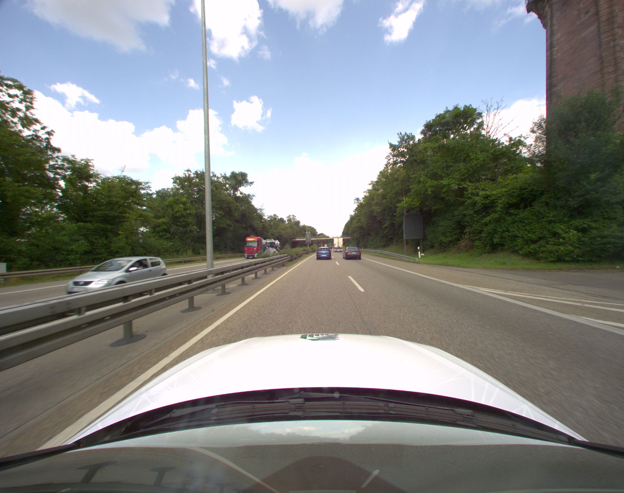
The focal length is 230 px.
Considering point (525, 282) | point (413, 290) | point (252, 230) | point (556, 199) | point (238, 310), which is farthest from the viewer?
point (252, 230)

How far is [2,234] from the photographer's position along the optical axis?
52.3ft

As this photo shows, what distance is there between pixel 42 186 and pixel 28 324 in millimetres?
26140

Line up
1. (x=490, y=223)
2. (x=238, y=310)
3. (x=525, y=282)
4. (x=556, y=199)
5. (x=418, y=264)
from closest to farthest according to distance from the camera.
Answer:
1. (x=238, y=310)
2. (x=525, y=282)
3. (x=556, y=199)
4. (x=490, y=223)
5. (x=418, y=264)

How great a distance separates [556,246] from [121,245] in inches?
1269

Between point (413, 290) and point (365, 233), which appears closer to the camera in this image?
point (413, 290)

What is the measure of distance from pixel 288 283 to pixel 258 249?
3193 centimetres

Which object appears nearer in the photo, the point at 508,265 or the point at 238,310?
the point at 238,310

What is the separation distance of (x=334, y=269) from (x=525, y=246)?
10809 millimetres

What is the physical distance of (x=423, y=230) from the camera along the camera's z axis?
2776 cm

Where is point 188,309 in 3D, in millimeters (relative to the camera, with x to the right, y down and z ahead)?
(-3478, 1735, 6370)

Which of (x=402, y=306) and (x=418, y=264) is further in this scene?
(x=418, y=264)

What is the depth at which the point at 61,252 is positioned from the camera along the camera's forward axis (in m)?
18.0

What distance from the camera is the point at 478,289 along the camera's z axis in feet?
26.4

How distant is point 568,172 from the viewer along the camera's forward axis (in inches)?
416

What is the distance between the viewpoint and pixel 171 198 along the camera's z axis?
34848 millimetres

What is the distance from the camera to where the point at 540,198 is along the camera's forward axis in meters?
12.5

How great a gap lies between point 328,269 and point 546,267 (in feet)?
37.4

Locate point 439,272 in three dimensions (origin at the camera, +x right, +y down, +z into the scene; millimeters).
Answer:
(6906, 1537, 13076)

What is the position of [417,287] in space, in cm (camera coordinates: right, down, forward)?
(372, 153, 857)

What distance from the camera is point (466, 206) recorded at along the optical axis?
18.7 m

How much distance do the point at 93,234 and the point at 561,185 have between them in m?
34.0

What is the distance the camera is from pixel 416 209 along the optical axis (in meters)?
28.1
